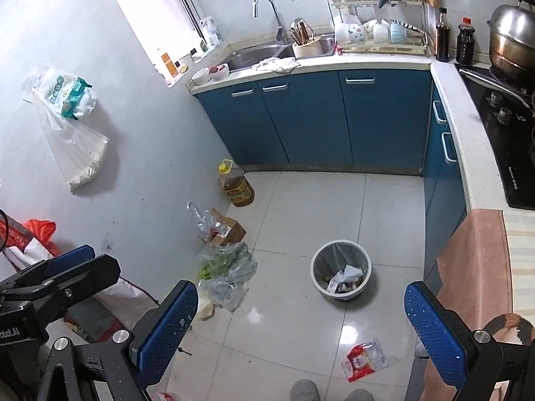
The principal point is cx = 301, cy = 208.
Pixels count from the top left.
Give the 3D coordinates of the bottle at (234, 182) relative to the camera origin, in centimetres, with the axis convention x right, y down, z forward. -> (-42.4, -17.7, 152.2)
